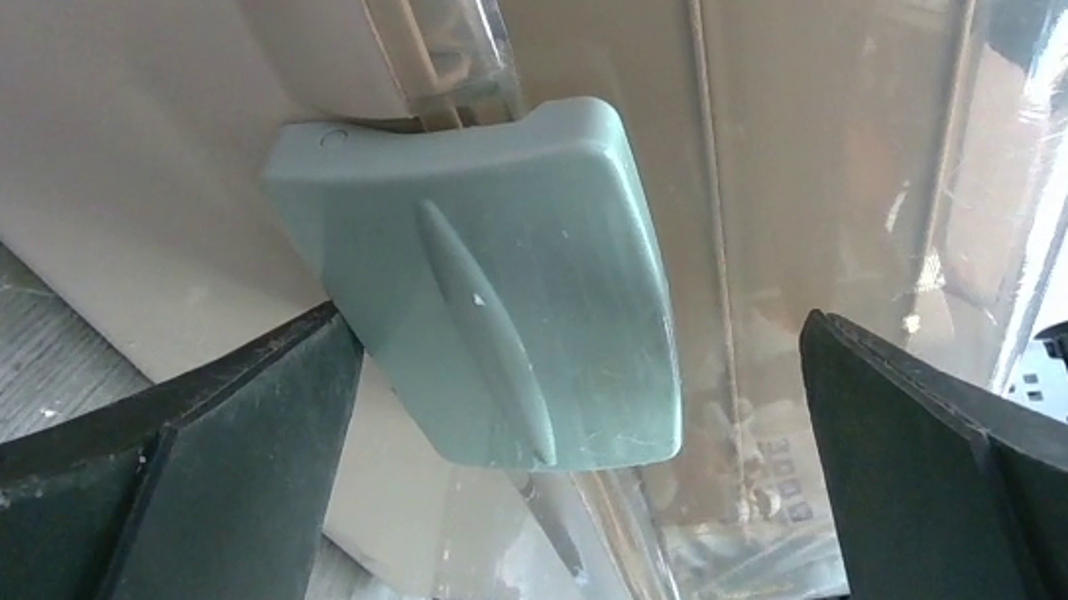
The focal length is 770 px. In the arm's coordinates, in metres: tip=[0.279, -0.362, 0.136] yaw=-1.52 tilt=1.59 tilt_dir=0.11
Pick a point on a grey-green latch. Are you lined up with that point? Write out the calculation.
Grey-green latch: at (482, 282)
Spot straight below the gripper: (51, 389)
Offset right in the image ≈ -0.030 m (measured parallel to the ground, though from here the point appears right of the landing spot)
Offset up in the image ≈ -0.014 m (measured parallel to the ground, though from here the point appears above the landing spot)
Image right, in the arm's axes = (cos(yaw), sin(yaw)) = (cos(-1.52), sin(-1.52)) = (0.051, -0.999)
Image up, in the arm's axes = (-sin(yaw), cos(yaw)) = (0.999, 0.051)
Move = offset right × image right + offset up × image up = -0.030 × (0.051, -0.999) + (-0.014) × (0.999, 0.051) = (-0.016, 0.029) m
Goal = tip + move = (0.279, -0.362) + (-0.016, 0.029) = (0.263, -0.333) m
Distance to move = √((-0.016)² + 0.029²) = 0.033 m
Lined up (within 0.02 m)? 0.033 ≥ 0.02, so no
